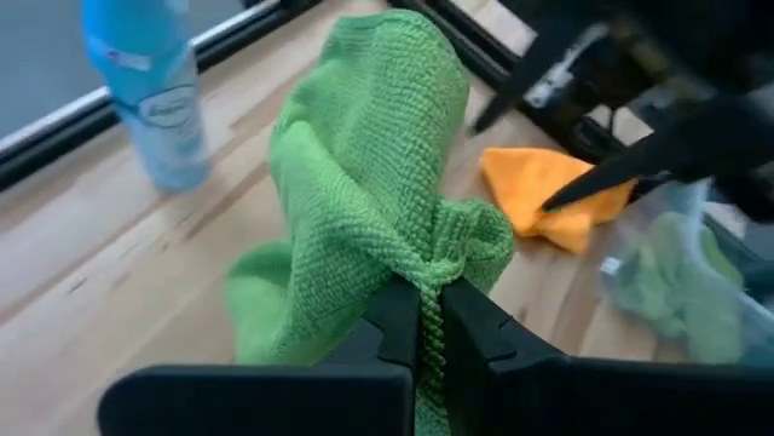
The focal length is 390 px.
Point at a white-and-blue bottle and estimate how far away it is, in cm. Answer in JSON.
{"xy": [140, 53], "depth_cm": 23.1}
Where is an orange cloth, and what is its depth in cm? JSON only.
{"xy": [527, 173], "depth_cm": 49.3}
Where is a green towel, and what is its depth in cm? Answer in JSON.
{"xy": [367, 127], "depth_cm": 12.5}
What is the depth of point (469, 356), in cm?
6.6
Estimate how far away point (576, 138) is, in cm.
57.4
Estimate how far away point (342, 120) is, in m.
0.137
